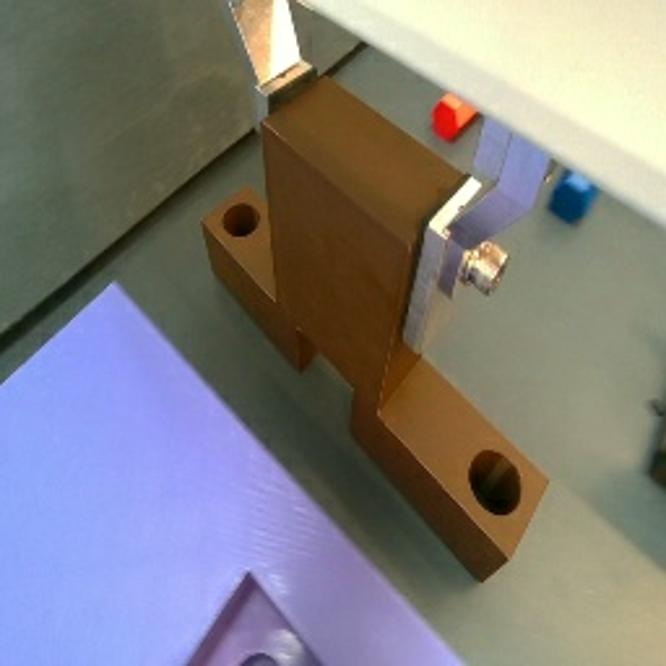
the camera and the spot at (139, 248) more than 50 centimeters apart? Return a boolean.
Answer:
false
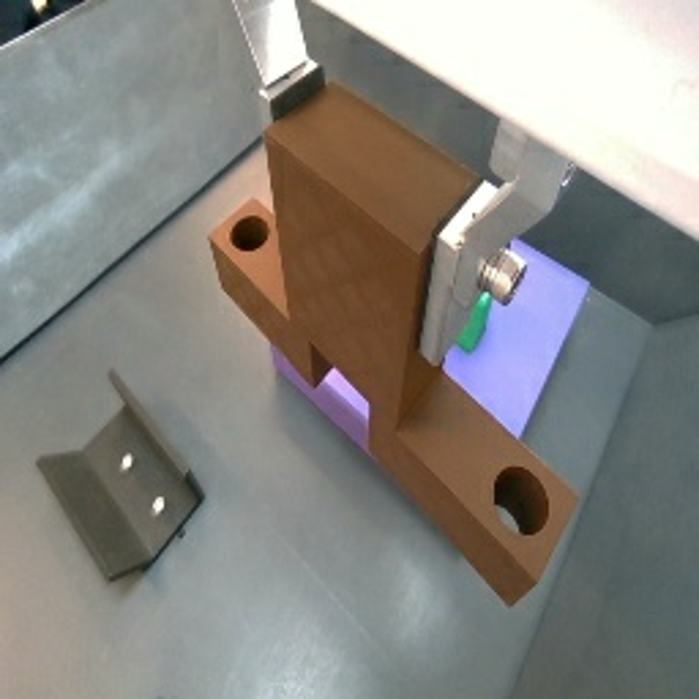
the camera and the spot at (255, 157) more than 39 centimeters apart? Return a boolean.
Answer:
true
